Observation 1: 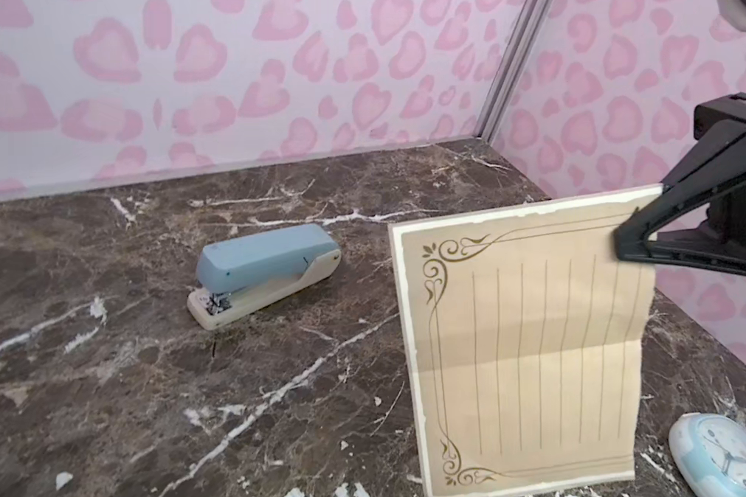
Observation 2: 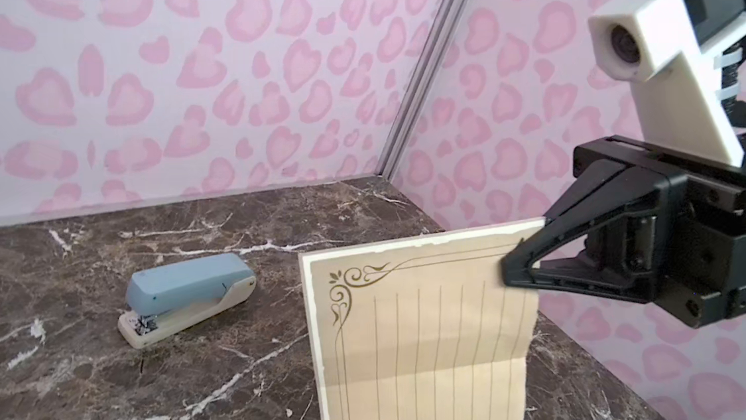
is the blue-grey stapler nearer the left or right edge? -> left
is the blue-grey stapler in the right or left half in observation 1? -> left
